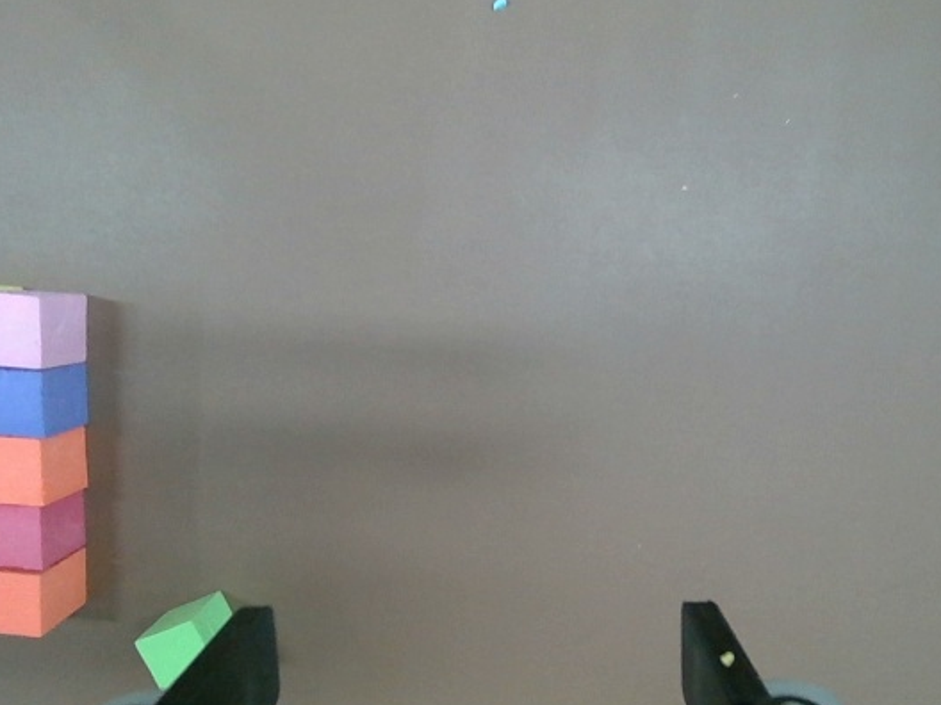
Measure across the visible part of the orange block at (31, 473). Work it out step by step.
True size ≈ 5.9 cm
Edge pixels: (29, 438), (34, 504)
Size in the image = √((34 - 29)² + (504 - 438)²) = 66 px
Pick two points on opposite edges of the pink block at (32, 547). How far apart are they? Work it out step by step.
True size ≈ 6.0 cm
Edge pixels: (27, 505), (35, 571)
Size in the image = √((35 - 27)² + (571 - 505)²) = 66 px
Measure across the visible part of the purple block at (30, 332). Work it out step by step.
True size ≈ 6.4 cm
Edge pixels: (30, 292), (30, 367)
Size in the image = 367 - 292 = 75 px
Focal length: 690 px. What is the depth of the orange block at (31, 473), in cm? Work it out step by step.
Distance from the camera = focal length × true size / size in the image = 690 × 5.9 / 66 = 61.7 cm
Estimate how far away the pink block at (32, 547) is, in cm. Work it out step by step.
Distance from the camera = focal length × true size / size in the image = 690 × 6.0 / 66 = 62.7 cm
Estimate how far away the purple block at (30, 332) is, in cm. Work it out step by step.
Distance from the camera = focal length × true size / size in the image = 690 × 6.4 / 75 = 58.9 cm
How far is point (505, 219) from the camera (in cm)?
60.6
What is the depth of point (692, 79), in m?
0.582
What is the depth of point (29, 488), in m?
0.592
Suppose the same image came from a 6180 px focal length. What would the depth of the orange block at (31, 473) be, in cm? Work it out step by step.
Distance from the camera = focal length × true size / size in the image = 6180 × 5.9 / 66 = 552.5 cm
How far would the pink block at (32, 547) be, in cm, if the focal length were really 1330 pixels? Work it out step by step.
Distance from the camera = focal length × true size / size in the image = 1330 × 6.0 / 66 = 120.9 cm
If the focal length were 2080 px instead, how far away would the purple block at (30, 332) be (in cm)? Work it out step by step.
Distance from the camera = focal length × true size / size in the image = 2080 × 6.4 / 75 = 177.5 cm
